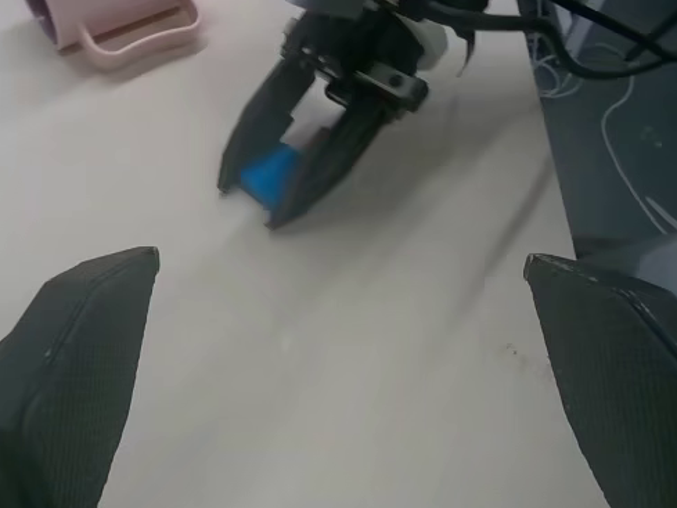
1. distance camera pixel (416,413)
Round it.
21 cm
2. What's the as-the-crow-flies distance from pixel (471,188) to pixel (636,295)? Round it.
21 cm
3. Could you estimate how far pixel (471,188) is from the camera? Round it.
28 cm
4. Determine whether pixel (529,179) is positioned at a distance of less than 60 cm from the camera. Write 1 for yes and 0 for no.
1
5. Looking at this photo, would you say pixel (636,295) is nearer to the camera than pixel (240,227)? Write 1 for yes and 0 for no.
1
